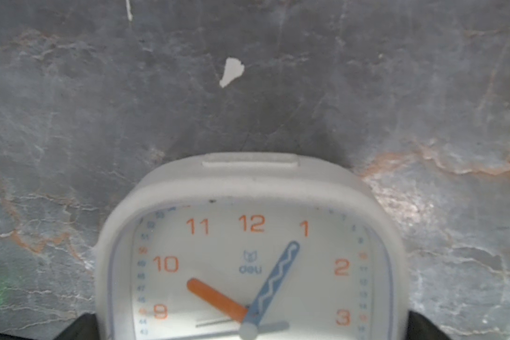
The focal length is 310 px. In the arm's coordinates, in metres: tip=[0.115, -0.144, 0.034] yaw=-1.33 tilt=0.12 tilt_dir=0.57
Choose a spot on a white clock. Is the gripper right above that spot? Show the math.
White clock: pixel (251, 291)
Spot straight below the gripper: (251, 324)
Error right in the picture ≈ 0.000 m
Error up in the picture ≈ 0.011 m
Picture right, in the arm's axes = (cos(yaw), sin(yaw)) = (cos(-1.33), sin(-1.33)) = (0.238, -0.971)
Picture up, in the arm's axes = (-sin(yaw), cos(yaw)) = (0.971, 0.238)
Move = error right × picture right + error up × picture up = 0.000 × (0.238, -0.971) + 0.011 × (0.971, 0.238) = (0.011, 0.003) m
New position = tip + move = (0.115, -0.144) + (0.011, 0.003) = (0.126, -0.141) m
Distance to move = √(0.011² + 0.003²) = 0.011 m
Lined up (within 0.02 m)? 0.011 < 0.02, so yes
